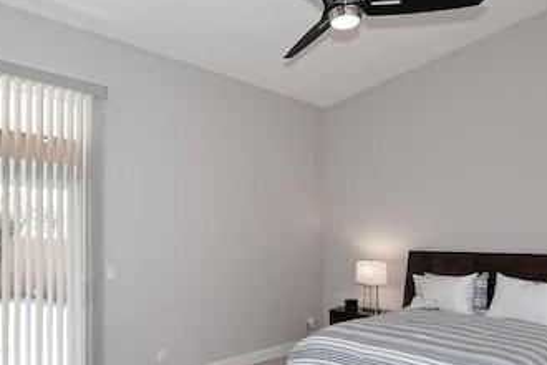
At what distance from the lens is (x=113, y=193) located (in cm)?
380

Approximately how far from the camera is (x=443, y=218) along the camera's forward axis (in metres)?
5.26

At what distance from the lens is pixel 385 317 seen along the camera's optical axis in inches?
166

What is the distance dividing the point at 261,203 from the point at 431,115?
2.15 metres

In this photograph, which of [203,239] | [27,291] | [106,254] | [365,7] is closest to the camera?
[365,7]

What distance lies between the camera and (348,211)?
5950mm

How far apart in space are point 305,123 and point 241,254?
6.58 ft

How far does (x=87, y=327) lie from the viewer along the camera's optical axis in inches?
137

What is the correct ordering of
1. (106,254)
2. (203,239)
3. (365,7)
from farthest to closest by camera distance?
(203,239) → (106,254) → (365,7)

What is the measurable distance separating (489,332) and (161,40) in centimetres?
365

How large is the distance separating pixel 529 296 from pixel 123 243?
359cm

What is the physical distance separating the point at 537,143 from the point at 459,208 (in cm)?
93

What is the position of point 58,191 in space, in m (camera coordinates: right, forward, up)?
(-1.67, 3.39, -0.07)

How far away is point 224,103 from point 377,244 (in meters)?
2.50

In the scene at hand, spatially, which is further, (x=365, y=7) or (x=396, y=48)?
(x=396, y=48)

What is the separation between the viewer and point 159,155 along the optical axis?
13.8 feet

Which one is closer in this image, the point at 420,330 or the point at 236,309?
the point at 420,330

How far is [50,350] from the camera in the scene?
3212 mm

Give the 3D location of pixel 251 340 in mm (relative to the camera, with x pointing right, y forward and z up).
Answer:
(-266, 5003, -1792)

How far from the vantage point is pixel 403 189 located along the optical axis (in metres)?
5.56

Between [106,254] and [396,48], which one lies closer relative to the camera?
[106,254]

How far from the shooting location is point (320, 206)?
6160 millimetres

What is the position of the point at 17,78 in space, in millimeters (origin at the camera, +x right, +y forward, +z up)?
(-1862, 3228, 743)
